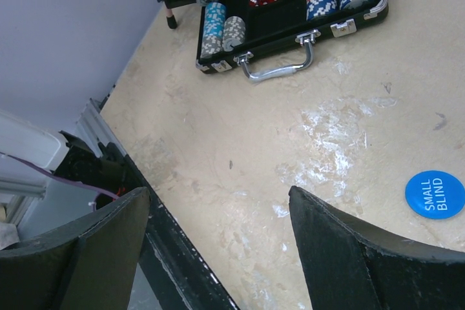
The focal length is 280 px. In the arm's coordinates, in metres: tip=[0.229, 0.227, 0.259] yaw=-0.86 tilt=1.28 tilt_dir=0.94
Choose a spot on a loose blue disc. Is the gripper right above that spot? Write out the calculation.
Loose blue disc: pixel (435, 194)
Going straight down, the gripper lands at: (337, 244)
Gap right in the image ≈ 0.106 m
Gap up in the image ≈ 0.042 m
Image right, in the arm's axes = (cos(yaw), sin(yaw)) = (cos(-0.86), sin(-0.86)) = (0.652, -0.758)
Image up, in the arm's axes = (-sin(yaw), cos(yaw)) = (0.758, 0.652)
Move = gap right * image right + gap up * image up = 0.106 * (0.652, -0.758) + 0.042 * (0.758, 0.652) = (0.101, -0.053) m
New position = tip + move = (0.229, 0.227) + (0.101, -0.053) = (0.330, 0.174) m
Length of the move = sqrt(0.101^2 + (-0.053)^2) = 0.114 m
Lined up (within 0.02 m)? 0.114 >= 0.02, so no
